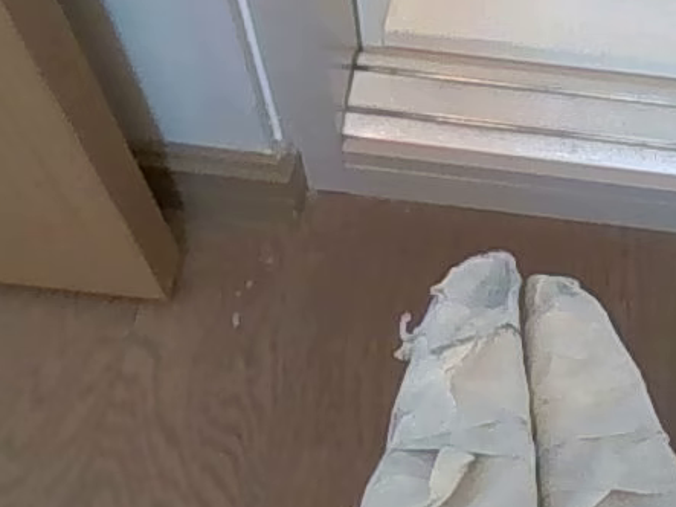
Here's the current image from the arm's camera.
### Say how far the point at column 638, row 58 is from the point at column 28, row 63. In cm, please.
48.4

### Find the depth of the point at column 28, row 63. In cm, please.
53.1

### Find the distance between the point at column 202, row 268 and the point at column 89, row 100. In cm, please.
23.4

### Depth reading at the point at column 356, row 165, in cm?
81.2

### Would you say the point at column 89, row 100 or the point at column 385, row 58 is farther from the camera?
point at column 385, row 58

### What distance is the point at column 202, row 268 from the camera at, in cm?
81.0

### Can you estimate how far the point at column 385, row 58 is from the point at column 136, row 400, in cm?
33.6

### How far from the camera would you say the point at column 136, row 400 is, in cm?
75.5

